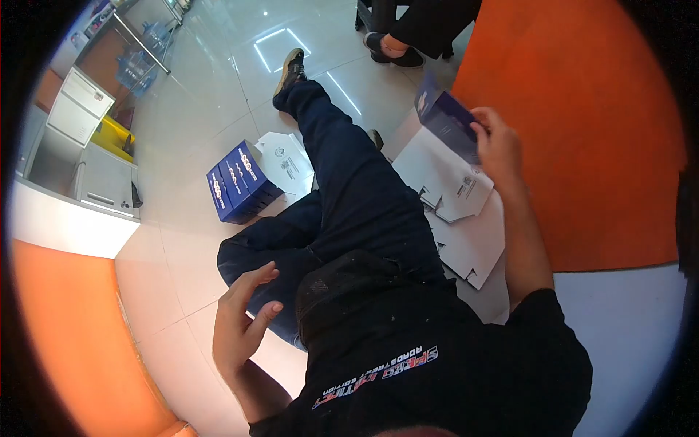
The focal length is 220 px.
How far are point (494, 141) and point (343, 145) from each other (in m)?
0.300

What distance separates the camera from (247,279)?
0.255 metres

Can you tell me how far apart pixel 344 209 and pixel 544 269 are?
0.385 m

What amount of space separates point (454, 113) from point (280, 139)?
1.857 feet

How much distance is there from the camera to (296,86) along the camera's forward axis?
0.627 metres

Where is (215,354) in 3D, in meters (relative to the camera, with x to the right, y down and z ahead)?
(-0.193, 0.187, 0.225)

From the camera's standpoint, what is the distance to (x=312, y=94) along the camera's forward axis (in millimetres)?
604

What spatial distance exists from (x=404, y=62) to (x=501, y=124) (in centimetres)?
68.2

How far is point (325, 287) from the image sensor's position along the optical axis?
1.198 ft

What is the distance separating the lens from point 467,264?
57.2cm

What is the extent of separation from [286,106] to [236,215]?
0.374 metres

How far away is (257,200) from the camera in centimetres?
60.2

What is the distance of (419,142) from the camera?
64.0 centimetres

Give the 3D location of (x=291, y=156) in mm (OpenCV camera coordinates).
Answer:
(-205, -212, 690)

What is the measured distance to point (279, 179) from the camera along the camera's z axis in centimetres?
67.8

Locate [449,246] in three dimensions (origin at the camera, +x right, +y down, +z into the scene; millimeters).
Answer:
(269, 72, 586)

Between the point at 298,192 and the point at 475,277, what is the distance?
58.5 cm

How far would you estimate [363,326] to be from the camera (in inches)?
11.62
